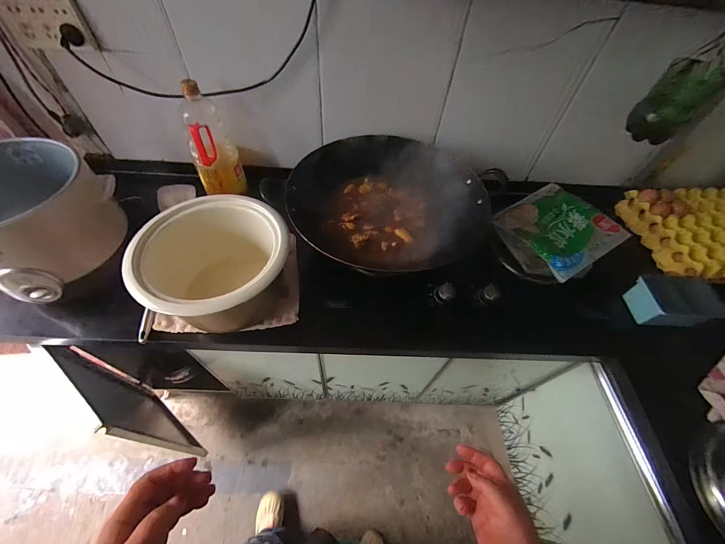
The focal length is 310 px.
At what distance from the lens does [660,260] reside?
827 mm

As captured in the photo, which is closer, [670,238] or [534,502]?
[670,238]

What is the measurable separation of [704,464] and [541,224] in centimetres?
54.8

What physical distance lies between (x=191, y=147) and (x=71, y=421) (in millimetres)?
1294

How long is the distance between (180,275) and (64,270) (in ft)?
0.637

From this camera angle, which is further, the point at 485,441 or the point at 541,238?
the point at 485,441

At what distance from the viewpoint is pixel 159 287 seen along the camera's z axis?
0.645m

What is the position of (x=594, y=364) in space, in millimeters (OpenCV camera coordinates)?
(573, 229, 760)

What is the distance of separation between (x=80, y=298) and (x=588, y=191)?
1.401m

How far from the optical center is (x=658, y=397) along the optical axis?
0.622 m

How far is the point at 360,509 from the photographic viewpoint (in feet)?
3.781

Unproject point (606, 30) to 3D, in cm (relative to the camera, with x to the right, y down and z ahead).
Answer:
(49.7, -49.1, 62.6)

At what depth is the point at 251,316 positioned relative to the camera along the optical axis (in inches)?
25.32

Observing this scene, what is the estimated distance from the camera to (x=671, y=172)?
0.860 m

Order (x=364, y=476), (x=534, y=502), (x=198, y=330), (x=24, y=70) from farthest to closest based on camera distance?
(x=364, y=476) → (x=534, y=502) → (x=24, y=70) → (x=198, y=330)

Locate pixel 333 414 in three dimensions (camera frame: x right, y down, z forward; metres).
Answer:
(-0.124, 0.603, 1.301)

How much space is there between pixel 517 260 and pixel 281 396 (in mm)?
931

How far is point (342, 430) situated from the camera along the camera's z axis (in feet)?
4.209

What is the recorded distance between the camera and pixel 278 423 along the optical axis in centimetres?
126.7

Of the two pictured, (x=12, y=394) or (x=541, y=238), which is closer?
(x=541, y=238)

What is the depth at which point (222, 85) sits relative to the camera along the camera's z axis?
735 millimetres

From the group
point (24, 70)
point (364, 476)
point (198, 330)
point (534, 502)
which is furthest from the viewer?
point (364, 476)

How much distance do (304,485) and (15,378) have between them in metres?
1.282
